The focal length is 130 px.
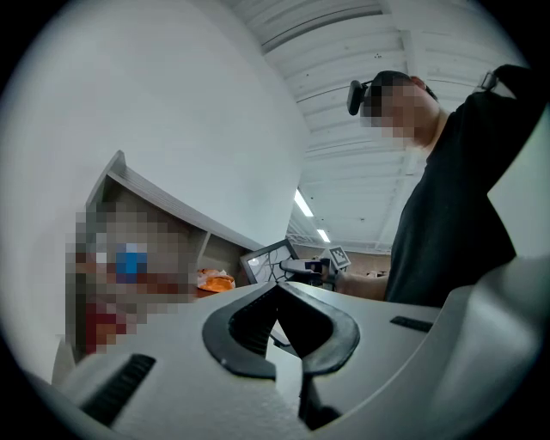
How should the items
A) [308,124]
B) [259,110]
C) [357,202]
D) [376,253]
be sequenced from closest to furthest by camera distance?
[259,110]
[308,124]
[357,202]
[376,253]

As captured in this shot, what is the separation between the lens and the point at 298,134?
1226 mm

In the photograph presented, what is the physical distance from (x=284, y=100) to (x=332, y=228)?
383.8 cm

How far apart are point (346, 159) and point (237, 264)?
203.8 cm

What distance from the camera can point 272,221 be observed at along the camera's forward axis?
877mm

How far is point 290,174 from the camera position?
3.550 feet

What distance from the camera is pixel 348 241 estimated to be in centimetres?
463.3

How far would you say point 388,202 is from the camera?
7.139ft

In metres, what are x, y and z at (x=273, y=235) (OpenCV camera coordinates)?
(-0.009, 0.113, 0.892)

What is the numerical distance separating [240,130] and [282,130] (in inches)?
19.75

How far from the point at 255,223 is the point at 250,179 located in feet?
0.837

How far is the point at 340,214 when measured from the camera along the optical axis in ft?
10.453

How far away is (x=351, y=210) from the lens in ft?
9.389

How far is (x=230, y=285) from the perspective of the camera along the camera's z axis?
0.495 m

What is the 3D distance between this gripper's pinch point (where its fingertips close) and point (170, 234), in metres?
0.461

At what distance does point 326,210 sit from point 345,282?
3.201 metres

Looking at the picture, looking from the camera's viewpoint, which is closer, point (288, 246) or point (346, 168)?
point (288, 246)

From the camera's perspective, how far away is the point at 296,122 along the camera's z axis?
120.6cm

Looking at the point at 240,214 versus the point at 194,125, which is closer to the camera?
the point at 194,125

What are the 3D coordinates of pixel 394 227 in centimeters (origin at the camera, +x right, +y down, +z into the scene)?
(331.1, 23.7, 283.4)

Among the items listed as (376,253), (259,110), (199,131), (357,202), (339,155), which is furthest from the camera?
(376,253)

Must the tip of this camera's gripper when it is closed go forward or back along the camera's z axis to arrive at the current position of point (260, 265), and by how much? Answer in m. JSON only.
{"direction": "forward", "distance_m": 0.199}

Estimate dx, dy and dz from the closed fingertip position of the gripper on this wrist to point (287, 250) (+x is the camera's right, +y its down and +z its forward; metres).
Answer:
(0.027, 0.036, 0.246)

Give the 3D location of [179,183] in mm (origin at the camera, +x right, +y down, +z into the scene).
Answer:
(-345, -127, 397)

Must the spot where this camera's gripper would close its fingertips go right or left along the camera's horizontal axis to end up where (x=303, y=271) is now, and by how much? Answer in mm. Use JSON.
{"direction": "right", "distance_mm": 63}

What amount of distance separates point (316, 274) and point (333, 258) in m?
0.064
